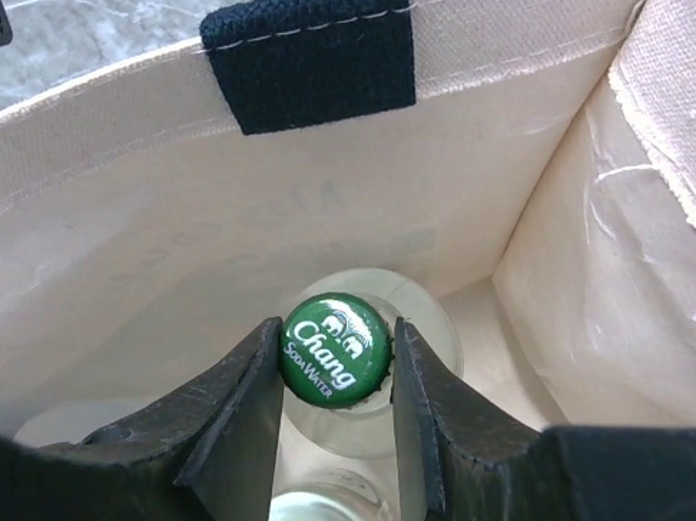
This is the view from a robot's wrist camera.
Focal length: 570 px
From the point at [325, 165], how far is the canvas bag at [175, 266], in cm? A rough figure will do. 7 cm.
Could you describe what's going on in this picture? The view looks down into an open cream-coloured fabric bag with a dark patch stitched near its rim. A dark two-fingered gripper is positioned around the top of a clear bottle with a green cap. Part of another round-topped item can be seen near the bottom of the view.
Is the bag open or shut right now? The bag is open, so you can see down inside it.
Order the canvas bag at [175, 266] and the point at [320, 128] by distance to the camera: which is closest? The point at [320, 128].
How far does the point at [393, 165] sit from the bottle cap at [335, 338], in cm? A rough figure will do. 5 cm.
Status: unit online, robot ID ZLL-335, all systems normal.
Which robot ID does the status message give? The robot ID is ZLL-335.
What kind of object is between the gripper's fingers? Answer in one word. Bottle
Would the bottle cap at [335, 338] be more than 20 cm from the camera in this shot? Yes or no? No.
